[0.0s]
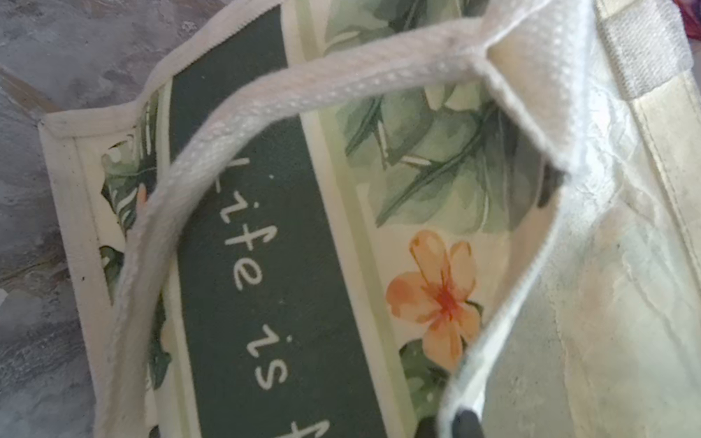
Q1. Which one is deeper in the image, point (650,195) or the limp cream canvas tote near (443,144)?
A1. Point (650,195)

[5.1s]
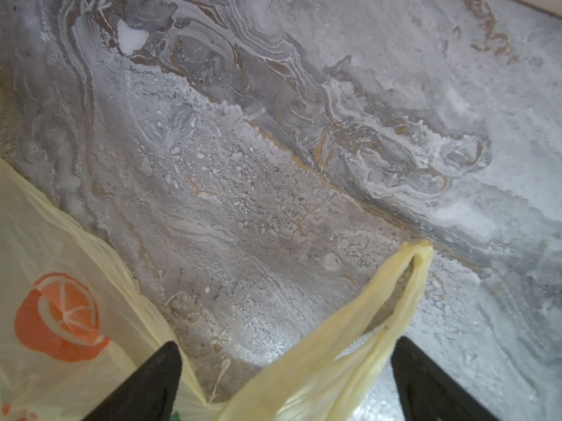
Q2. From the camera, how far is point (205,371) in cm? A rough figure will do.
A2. 14 cm

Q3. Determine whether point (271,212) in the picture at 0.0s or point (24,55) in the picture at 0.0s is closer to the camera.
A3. Point (271,212) in the picture at 0.0s

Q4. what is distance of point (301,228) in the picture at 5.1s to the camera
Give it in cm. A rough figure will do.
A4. 14 cm

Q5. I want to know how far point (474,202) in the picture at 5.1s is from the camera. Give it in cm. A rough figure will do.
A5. 13 cm

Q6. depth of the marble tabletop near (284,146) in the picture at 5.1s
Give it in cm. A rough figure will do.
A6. 14 cm

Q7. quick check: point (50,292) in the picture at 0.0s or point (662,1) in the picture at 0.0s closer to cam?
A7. Point (662,1) in the picture at 0.0s

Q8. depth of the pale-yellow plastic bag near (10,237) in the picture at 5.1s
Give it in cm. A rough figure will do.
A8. 15 cm

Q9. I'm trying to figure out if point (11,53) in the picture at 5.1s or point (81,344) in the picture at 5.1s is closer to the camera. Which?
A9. Point (81,344) in the picture at 5.1s

